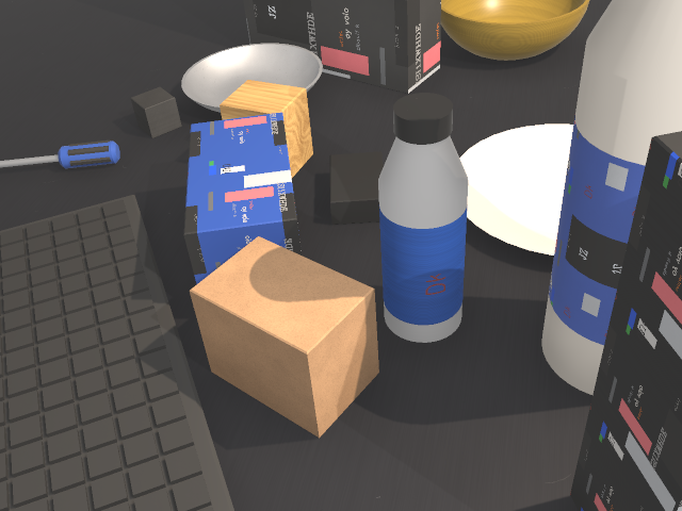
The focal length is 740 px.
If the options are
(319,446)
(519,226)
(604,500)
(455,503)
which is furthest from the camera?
(519,226)

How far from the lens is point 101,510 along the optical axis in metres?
0.36

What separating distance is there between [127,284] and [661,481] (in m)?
0.34

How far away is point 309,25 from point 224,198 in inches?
12.63

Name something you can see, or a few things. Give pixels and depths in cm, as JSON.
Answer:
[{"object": "bowl", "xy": [510, 35], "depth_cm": 67.2}, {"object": "box", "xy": [238, 190], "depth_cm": 46.3}]

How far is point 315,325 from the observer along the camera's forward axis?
1.216ft

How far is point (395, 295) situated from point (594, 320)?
11.1 cm

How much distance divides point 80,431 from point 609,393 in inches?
10.64

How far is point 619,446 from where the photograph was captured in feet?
0.98

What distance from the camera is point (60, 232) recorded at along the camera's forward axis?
53.4cm

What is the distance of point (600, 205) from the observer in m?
0.34

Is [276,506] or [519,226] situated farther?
[519,226]

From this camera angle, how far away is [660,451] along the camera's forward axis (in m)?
0.27

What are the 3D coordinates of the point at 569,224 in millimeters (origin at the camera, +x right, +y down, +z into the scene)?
(112, -15, 366)

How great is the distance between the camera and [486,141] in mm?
591

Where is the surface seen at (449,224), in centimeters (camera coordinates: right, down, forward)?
(5.7, -1.7, 39.5)

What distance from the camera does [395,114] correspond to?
0.37m

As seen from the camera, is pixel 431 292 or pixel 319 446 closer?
pixel 319 446
